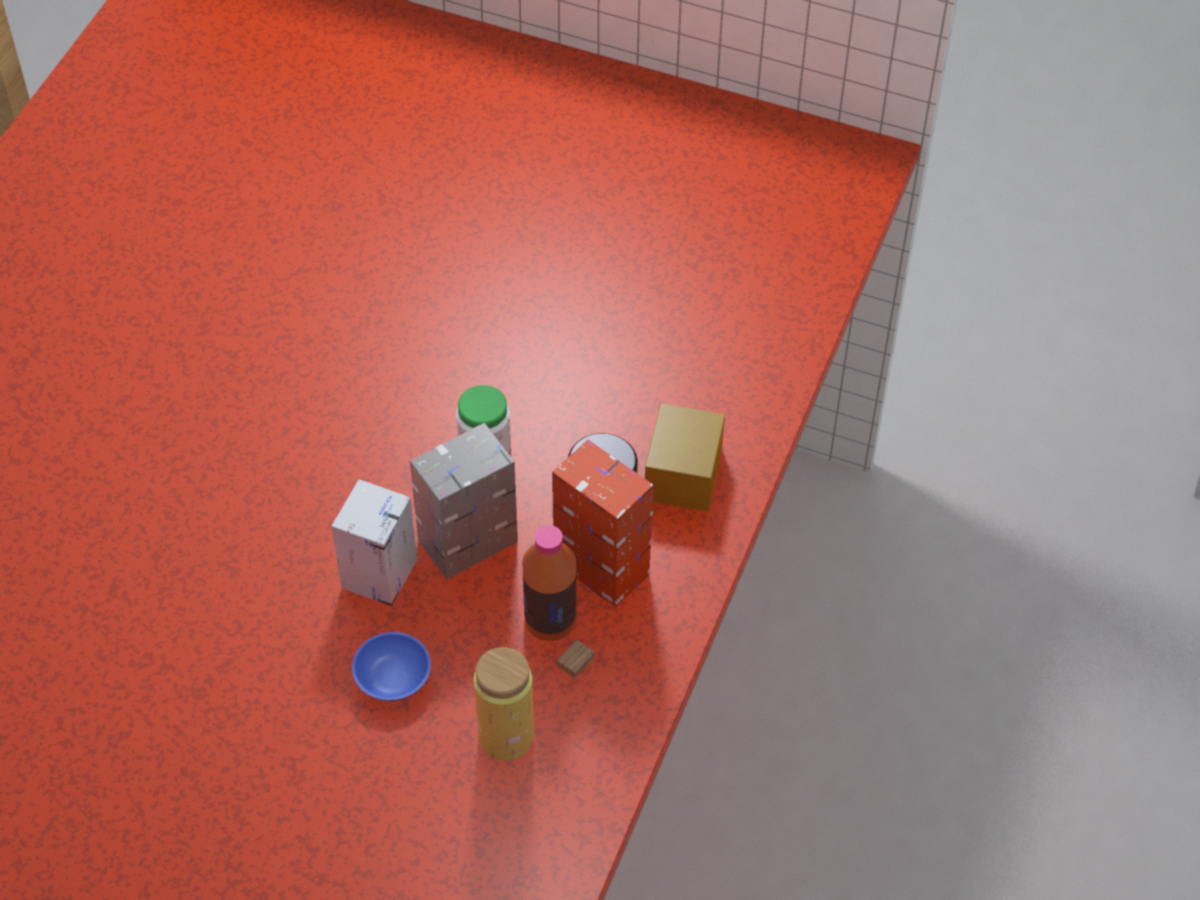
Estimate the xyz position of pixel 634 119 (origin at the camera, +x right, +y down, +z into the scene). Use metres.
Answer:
(0.047, -0.452, 3.028)

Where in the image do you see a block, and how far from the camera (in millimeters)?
(575, 659), 2502 millimeters

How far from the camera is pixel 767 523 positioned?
11.651 feet

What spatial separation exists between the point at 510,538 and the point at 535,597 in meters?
0.148

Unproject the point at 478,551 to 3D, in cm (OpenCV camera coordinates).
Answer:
(-14.1, 11.8, 257.7)

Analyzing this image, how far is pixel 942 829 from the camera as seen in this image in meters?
3.232

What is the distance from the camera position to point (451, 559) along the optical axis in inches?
100.59

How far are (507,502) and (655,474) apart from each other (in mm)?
186

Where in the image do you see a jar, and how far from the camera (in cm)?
(504, 704), 233.6 cm

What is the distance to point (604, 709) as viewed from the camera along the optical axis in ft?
8.140

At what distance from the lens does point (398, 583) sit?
2557mm

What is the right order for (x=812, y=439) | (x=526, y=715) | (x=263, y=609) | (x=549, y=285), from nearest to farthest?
(x=526, y=715), (x=263, y=609), (x=549, y=285), (x=812, y=439)

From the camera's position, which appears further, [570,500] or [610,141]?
[610,141]

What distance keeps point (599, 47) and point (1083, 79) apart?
140.4 centimetres

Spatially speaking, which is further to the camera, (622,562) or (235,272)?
(235,272)

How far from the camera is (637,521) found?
8.086ft

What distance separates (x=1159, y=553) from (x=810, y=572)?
559 mm

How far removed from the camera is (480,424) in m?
2.566

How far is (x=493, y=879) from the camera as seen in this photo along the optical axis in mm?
2358
